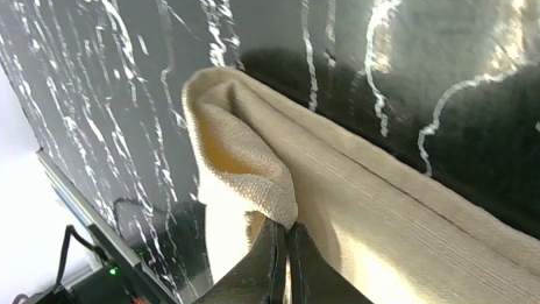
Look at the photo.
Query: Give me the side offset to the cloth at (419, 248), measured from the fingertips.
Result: Maybe 3.8 cm to the right.
